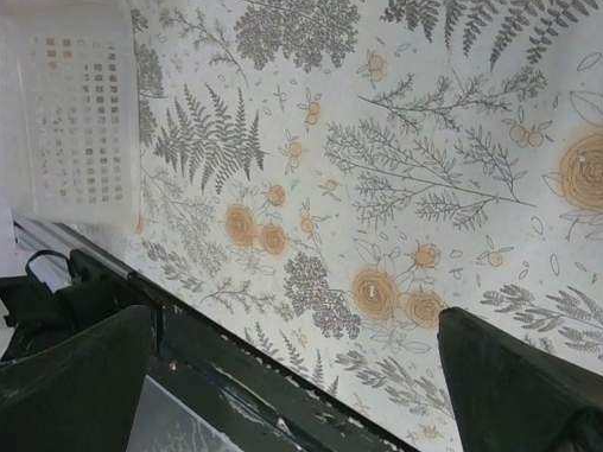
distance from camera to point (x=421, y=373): 371 millimetres
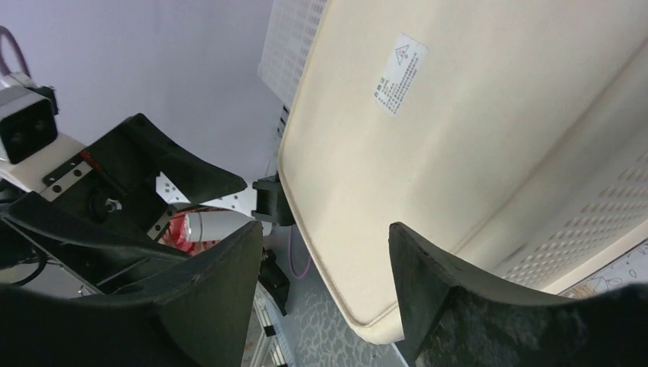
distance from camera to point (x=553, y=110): 136 millimetres
